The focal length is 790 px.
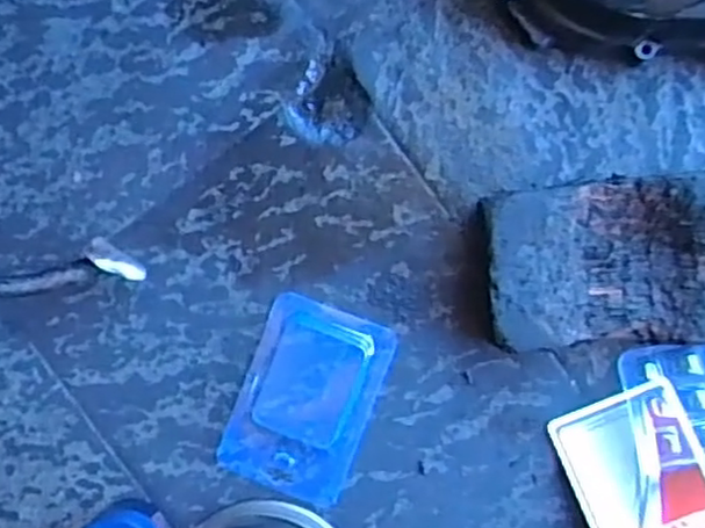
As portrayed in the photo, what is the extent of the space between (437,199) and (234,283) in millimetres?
155

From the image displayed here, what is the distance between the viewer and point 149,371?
56.7 cm

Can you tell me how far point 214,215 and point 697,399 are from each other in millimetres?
358

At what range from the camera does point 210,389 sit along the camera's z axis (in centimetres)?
56.5

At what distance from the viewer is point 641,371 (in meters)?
0.536

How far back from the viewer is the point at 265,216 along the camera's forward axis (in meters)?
0.558

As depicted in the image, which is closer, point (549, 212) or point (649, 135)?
point (549, 212)

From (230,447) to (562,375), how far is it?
241 mm

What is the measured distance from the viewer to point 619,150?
0.540 m

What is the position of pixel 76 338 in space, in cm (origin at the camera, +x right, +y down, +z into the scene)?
(-19.8, 5.3, 57.0)

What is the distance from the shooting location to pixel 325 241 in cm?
55.6

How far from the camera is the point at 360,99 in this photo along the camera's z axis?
552mm

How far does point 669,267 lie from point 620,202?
0.174ft

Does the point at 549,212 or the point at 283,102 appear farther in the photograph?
the point at 283,102

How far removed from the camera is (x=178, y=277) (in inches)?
22.20

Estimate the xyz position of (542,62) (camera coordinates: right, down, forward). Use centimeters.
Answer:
(13.0, -13.8, 53.9)

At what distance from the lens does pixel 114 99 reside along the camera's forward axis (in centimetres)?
56.2

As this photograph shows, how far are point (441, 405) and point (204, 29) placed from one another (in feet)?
1.022

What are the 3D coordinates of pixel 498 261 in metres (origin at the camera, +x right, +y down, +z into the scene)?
(0.092, -0.001, 0.491)

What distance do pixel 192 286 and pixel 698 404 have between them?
0.362 m
